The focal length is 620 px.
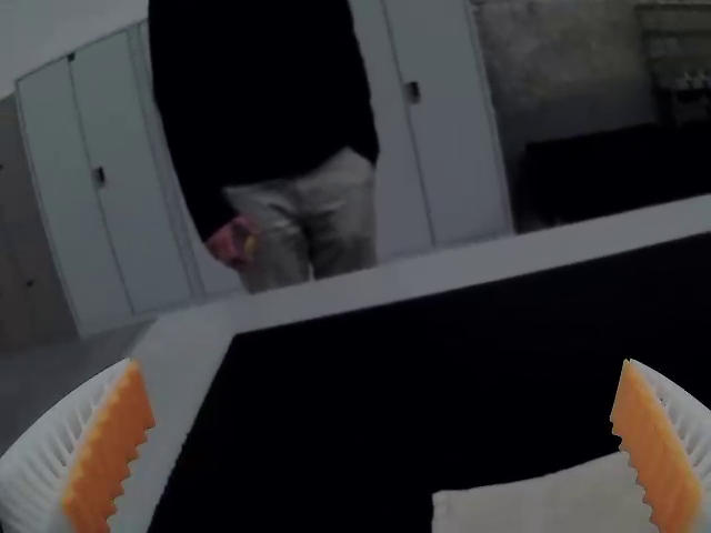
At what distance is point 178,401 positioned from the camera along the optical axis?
74.9 centimetres

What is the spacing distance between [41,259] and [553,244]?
12.379 feet

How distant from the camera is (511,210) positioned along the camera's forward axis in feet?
12.449

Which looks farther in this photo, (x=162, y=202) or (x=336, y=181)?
(x=162, y=202)

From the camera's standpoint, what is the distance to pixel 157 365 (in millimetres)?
892

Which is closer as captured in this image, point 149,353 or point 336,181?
point 149,353

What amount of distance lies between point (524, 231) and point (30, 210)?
3455 millimetres

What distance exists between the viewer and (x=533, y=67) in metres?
3.877

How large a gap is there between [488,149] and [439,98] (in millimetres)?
428

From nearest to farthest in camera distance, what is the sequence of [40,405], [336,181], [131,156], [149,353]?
1. [149,353]
2. [336,181]
3. [40,405]
4. [131,156]

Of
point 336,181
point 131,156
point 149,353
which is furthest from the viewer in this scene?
point 131,156

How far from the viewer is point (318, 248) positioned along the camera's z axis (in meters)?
1.467

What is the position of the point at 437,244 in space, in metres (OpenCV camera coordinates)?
(0.303, -0.200, 3.746)

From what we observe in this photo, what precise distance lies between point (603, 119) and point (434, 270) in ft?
11.491

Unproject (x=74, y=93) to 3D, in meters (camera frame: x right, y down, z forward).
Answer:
(-2.014, -1.185, 3.285)

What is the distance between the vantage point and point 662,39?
3.811m

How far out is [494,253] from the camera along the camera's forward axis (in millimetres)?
1078

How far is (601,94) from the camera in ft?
12.974

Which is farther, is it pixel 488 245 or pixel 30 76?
pixel 30 76

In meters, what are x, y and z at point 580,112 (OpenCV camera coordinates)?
(1.361, -1.164, 3.994)

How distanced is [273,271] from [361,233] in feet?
0.749

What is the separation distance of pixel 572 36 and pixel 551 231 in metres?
3.273

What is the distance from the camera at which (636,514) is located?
368 millimetres
